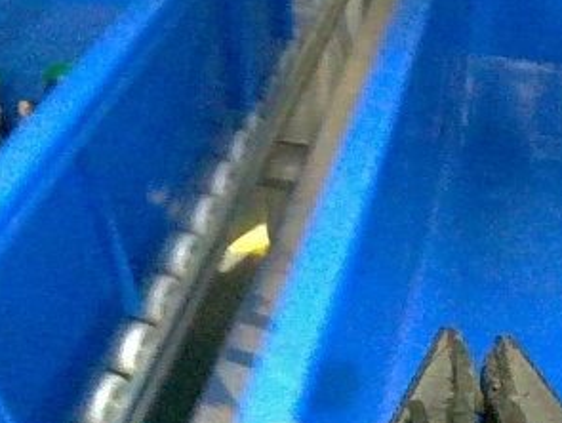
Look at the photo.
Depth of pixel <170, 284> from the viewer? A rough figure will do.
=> Its depth is about 47 centimeters.
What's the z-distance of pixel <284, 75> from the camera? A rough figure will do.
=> Maybe 60 centimeters.
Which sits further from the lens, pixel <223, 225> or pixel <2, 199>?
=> Pixel <223, 225> is further away.
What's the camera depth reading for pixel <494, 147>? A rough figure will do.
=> I'd say 58 centimeters.
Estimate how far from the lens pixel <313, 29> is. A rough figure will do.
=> Maybe 62 centimeters.
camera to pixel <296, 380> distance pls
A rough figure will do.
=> Maybe 24 centimeters.
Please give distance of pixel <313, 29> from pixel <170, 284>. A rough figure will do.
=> 26 centimeters or so.
